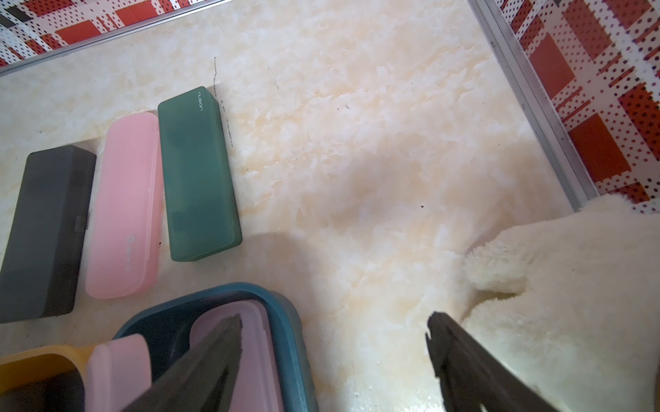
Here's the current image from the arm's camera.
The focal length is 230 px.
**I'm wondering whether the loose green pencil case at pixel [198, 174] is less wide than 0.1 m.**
yes

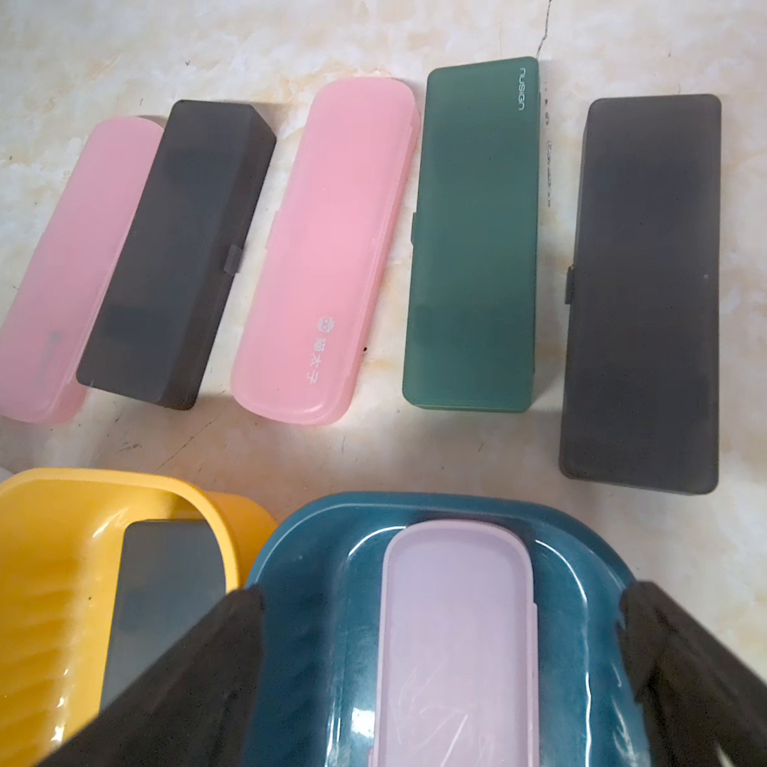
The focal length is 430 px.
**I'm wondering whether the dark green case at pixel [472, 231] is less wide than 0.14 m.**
yes

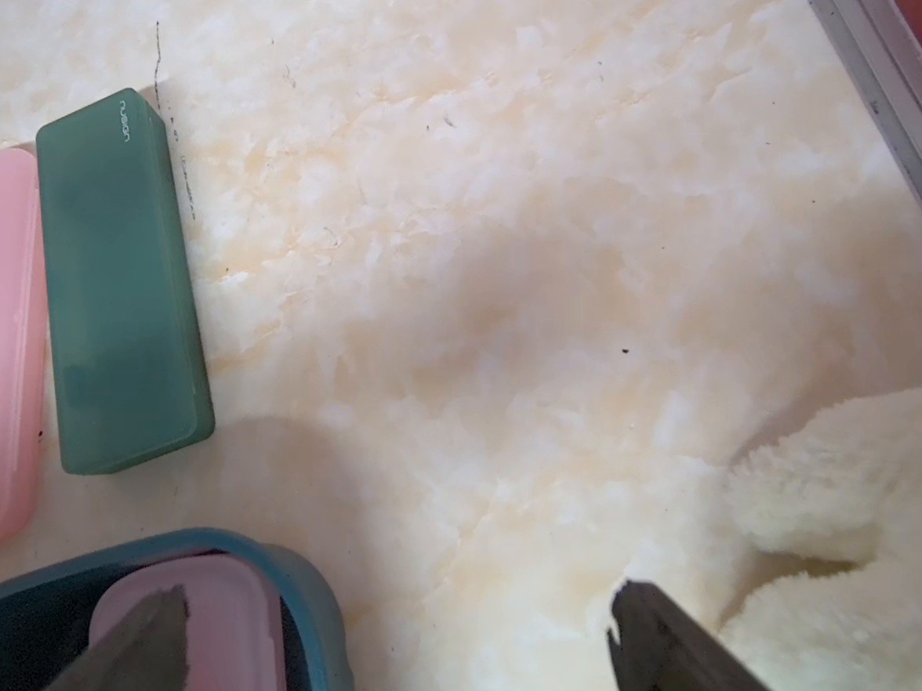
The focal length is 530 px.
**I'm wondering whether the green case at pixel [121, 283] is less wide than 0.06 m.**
no

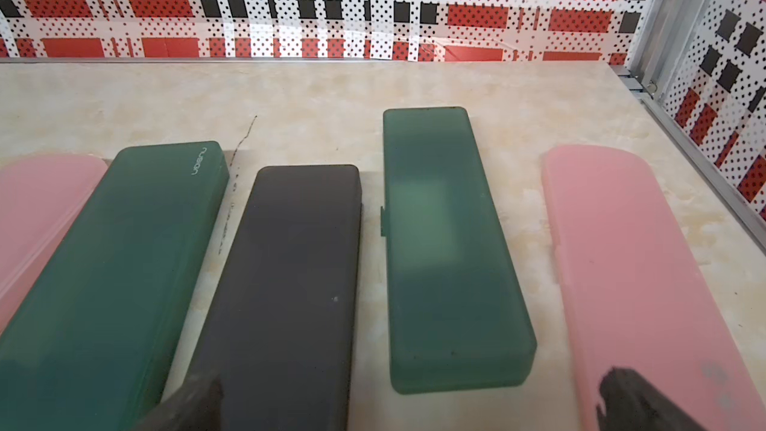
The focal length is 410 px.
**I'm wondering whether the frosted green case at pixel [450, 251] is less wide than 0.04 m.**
no

